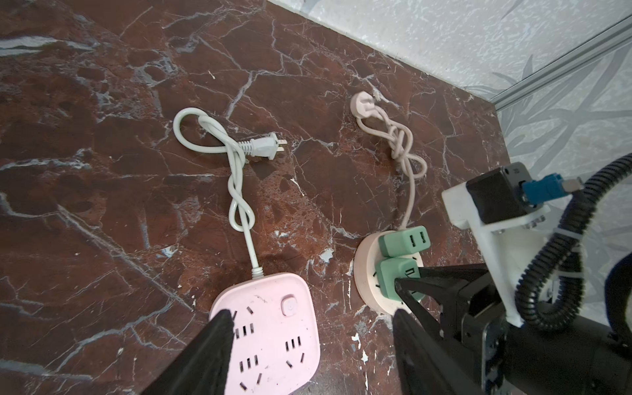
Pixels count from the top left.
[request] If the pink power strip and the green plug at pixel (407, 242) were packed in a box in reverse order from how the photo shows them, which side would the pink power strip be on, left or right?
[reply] Right
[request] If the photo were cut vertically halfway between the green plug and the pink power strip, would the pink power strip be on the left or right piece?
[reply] Left
